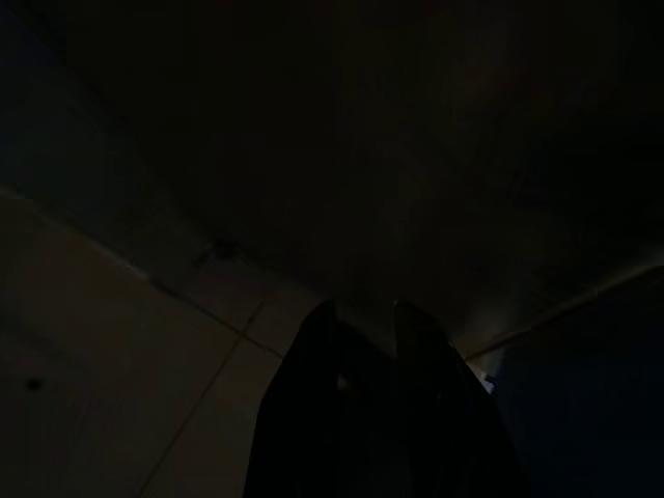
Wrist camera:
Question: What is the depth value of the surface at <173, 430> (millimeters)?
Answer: 557

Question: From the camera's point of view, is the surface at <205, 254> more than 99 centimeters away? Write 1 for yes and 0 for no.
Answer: 0

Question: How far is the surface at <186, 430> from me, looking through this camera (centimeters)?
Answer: 55.9

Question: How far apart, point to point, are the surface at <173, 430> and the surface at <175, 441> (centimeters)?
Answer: 1.5

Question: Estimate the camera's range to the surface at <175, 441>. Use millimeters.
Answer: 552

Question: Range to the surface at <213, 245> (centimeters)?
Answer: 65.1

